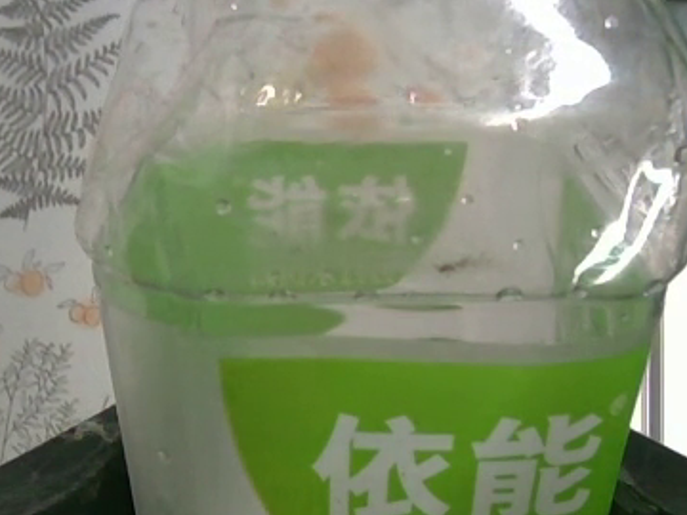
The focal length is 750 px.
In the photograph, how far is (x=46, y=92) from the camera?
1.333 feet

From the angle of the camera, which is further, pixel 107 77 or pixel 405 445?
pixel 107 77

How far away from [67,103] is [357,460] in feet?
1.259

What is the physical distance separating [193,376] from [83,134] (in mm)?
365

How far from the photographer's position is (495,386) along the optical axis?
0.062 metres

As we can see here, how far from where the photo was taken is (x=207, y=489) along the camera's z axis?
0.223ft

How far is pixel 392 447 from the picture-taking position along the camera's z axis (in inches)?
2.51

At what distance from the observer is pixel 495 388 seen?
6.2 centimetres

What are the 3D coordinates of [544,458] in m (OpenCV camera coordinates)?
(0.018, 0.018, 0.066)

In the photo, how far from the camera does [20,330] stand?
0.372 meters

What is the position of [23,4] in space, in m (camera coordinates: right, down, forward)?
(-0.179, -0.142, 0.422)

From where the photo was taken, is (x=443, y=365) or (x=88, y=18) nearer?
(x=443, y=365)

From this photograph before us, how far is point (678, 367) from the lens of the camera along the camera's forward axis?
350 mm

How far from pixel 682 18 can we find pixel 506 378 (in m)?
0.401

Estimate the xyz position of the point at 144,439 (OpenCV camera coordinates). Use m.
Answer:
(-0.019, 0.018, 0.072)

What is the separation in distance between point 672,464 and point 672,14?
36.9cm

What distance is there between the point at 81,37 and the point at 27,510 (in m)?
0.393

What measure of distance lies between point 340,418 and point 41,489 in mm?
36

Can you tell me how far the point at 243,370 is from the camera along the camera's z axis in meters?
0.062

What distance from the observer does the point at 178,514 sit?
0.071m
